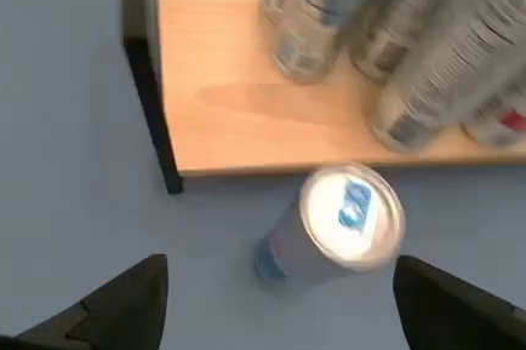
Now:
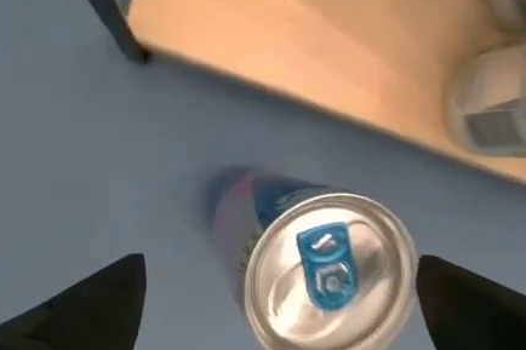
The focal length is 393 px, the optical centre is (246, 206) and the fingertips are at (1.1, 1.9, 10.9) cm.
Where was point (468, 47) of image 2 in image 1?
[367, 98]
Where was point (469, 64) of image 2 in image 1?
[373, 106]
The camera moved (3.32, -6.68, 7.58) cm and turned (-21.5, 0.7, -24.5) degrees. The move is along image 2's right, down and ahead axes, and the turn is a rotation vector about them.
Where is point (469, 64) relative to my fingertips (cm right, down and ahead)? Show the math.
Same point in image 1: (373, 106)
Lens distortion: small
Corrected for the turn = (373, 106) rotated by (21.5, -0.7, 24.5) degrees = (456, 6)
Shift in y = 6 − 64 = -58 px
Pixels from centre = 6 − 206 = -200 px
Depth = (focal length × move down − pixels from centre × move ahead) ÷ shift = (393 × (-6.68) − (-200) × 7.58) ÷ (-58) = (-2625.24 − (-1516)) ÷ (-58) = -1109.24 ÷ (-58) = 19.1 cm
Right of the camera ≈ 11.0 cm
Down from the camera ≈ -7.0 cm
Offset = (right, down, depth) − fingertips = (11.0, -7.0, 19.1) − (1.1, 1.9, 10.9) = (9.9, -8.9, 8.2) cm
Would closing now pinch that exact spot? no
